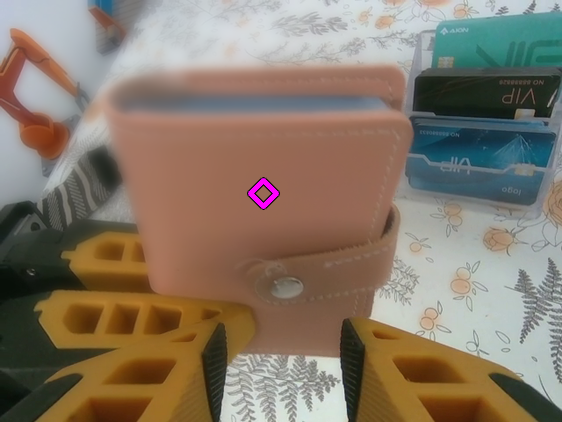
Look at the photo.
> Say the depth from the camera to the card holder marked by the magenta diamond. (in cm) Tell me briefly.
8.6 centimeters.
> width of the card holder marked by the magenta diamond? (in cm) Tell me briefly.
Close to 7.3 centimeters.
